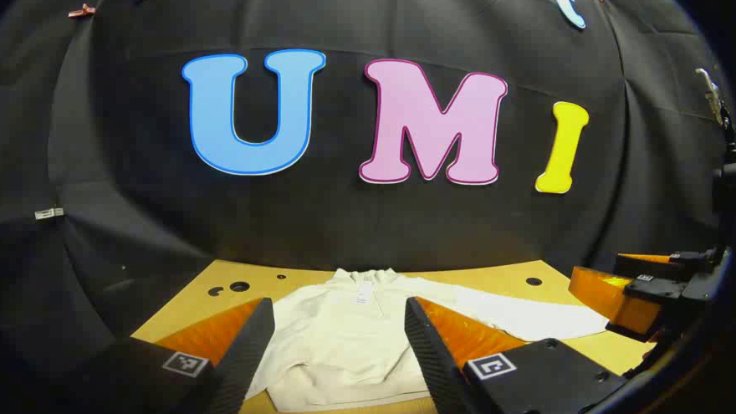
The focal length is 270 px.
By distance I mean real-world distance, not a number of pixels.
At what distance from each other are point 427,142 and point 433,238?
291 millimetres

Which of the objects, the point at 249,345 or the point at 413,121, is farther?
the point at 413,121

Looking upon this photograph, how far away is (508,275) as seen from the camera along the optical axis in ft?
2.380

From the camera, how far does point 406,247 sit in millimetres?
712

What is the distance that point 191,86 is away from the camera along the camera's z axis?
18.40 inches

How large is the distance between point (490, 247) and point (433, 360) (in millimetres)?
697

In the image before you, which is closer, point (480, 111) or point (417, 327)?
point (417, 327)

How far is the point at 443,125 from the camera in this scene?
55.5 cm

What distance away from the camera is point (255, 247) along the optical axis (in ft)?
2.277

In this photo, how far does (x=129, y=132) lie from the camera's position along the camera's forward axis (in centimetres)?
48.9

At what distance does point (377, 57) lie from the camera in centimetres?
48.5

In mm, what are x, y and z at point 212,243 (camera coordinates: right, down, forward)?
(-443, 131, 676)

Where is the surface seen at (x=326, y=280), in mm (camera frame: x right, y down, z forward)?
(-111, 234, 715)

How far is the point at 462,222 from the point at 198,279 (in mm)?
736

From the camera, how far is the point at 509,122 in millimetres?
552

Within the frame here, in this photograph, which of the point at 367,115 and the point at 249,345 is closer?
the point at 249,345

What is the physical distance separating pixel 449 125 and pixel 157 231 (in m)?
0.872
